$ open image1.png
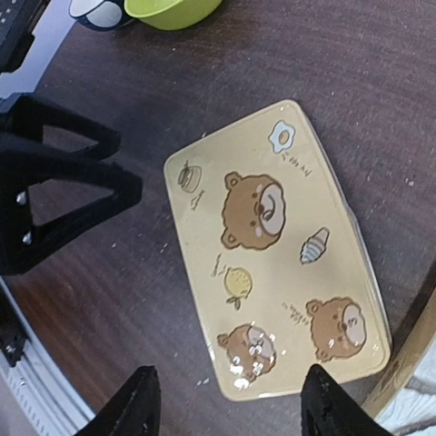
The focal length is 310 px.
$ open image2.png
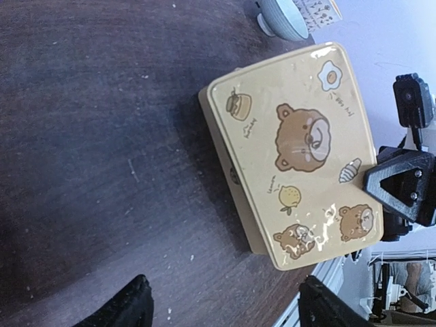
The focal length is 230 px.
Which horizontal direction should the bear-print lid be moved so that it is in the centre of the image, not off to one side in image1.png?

left

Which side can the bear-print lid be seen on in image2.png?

right

